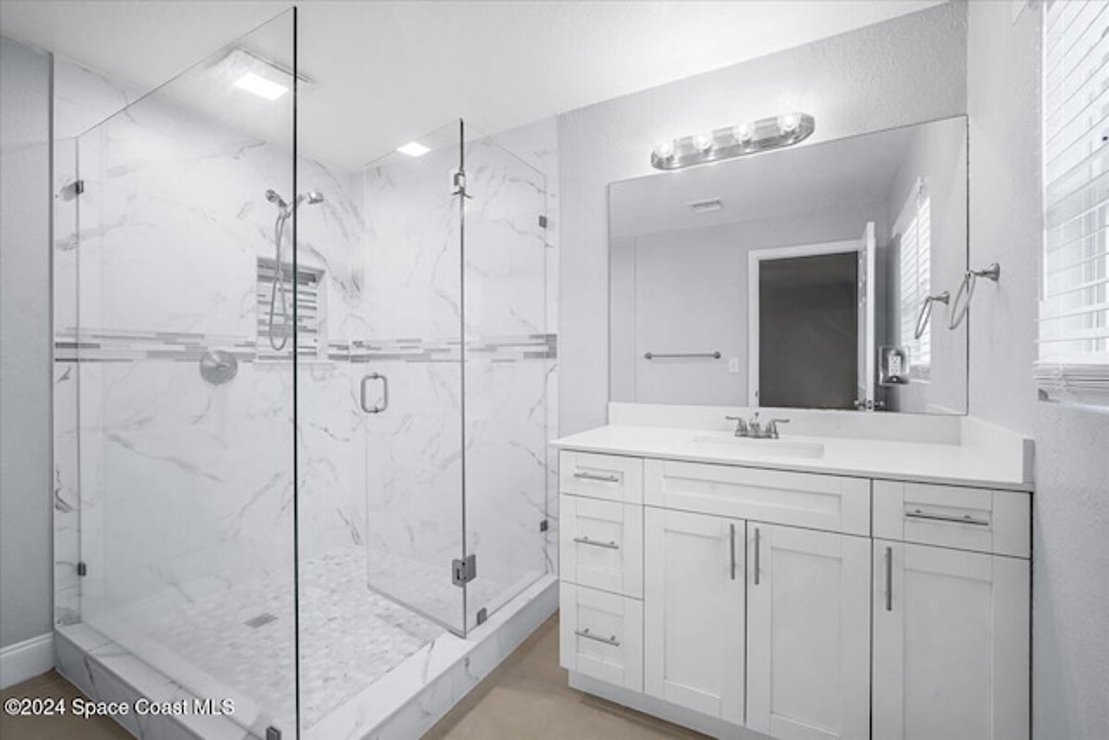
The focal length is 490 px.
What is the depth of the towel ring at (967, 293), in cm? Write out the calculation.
Opposite edges: (1000, 265), (947, 323)
Physical size ≈ 24.7 cm
Size in the image = √((1000 − 947)² + (323 − 265)²) = 79 px
Depth = focal length × physical size / size in the image = 490 × 24.7 / 79 = 153.2 cm
